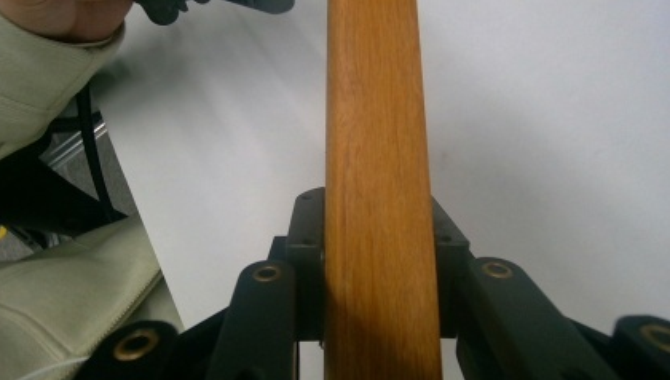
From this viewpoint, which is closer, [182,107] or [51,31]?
[51,31]

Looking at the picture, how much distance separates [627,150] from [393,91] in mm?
178

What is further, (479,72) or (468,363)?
(479,72)

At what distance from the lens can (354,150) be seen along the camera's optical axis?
8.2 centimetres

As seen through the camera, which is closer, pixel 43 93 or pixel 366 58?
pixel 366 58

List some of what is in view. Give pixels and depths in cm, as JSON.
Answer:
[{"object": "pale sleeve", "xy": [66, 262], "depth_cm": 30.8}]

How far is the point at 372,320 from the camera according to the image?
7.2cm

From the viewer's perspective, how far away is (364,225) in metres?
0.078

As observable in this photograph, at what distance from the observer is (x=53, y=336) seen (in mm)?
236

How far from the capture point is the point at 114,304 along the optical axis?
0.869 ft

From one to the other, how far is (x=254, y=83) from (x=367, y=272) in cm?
22.5

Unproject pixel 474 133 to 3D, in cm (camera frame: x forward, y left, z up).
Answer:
(21.2, -8.5, 3.5)

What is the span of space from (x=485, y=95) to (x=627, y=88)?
7.4cm

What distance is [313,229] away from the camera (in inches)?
3.53

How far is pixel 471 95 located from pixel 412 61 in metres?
0.149

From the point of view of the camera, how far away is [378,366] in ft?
0.229

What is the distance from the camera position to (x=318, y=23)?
264 mm

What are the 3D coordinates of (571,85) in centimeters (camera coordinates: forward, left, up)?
(20.4, -14.0, 6.2)
